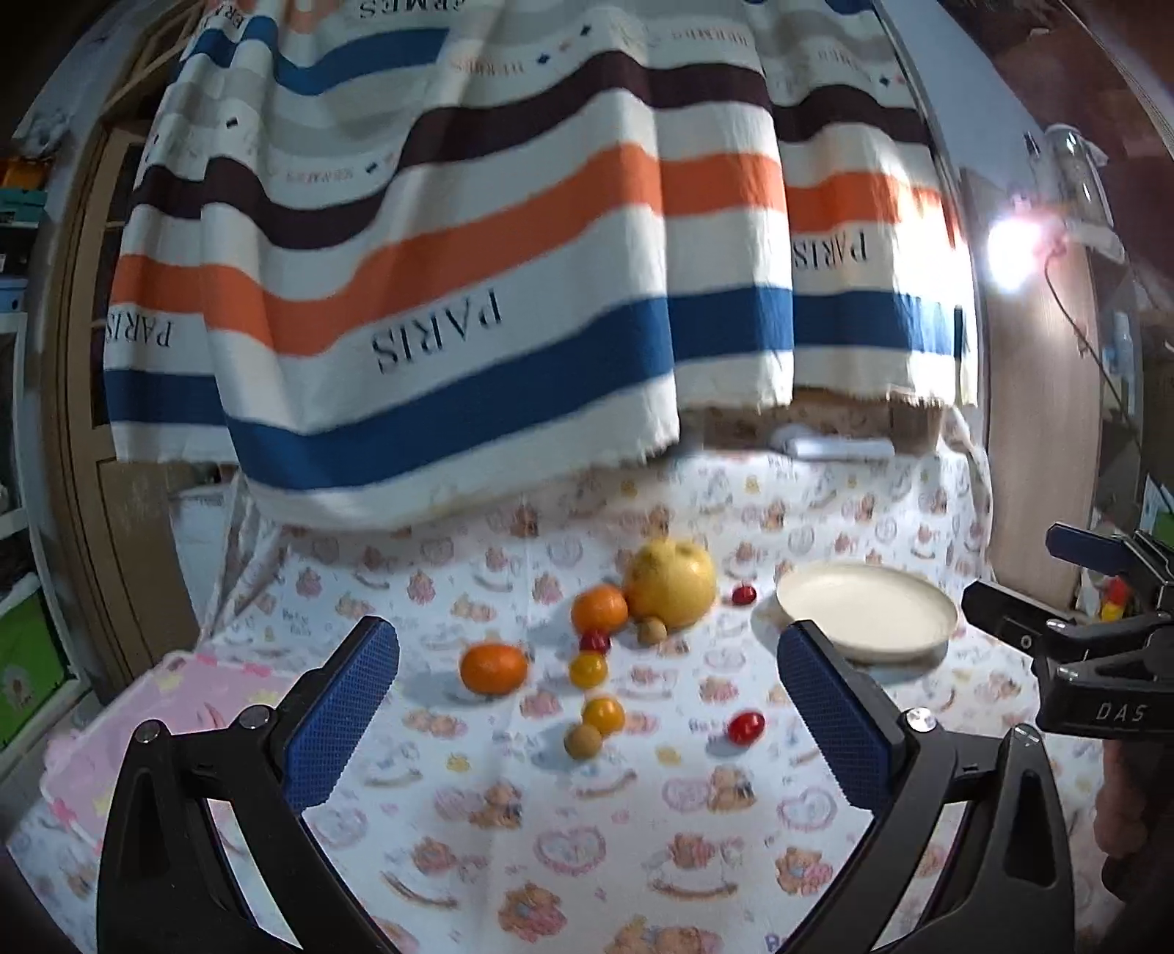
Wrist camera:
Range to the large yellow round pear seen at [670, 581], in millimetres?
Approx. 378 mm.
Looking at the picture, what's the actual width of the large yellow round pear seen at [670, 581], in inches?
Approx. 3.3 in.
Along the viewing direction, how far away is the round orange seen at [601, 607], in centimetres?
Approx. 37.6 cm.
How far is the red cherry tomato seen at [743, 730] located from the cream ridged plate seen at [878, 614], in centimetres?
Approx. 23.3 cm.
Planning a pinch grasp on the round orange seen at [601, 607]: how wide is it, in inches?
Approx. 1.9 in.
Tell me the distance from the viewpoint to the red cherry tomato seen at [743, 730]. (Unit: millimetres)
Approx. 241 mm.
